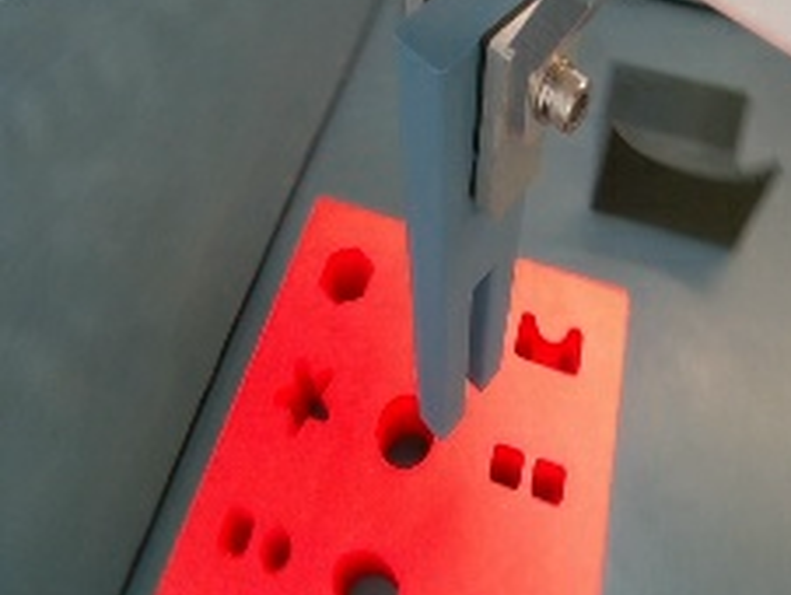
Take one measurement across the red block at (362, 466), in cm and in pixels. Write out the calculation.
Physical size ≈ 22.6 cm
Edges: (230, 425), (604, 541)
Size in the image = √((604 - 230)² + (541 - 425)²) = 392 px
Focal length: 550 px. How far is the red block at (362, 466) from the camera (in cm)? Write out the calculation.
Depth = focal length · physical size / size in the image = 550 · 22.6 / 392 = 31.7 cm
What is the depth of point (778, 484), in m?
0.362
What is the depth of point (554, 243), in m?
0.448
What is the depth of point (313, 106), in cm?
49.9
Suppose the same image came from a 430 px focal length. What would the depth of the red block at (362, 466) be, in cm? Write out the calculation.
Depth = focal length · physical size / size in the image = 430 · 22.6 / 392 = 24.8 cm
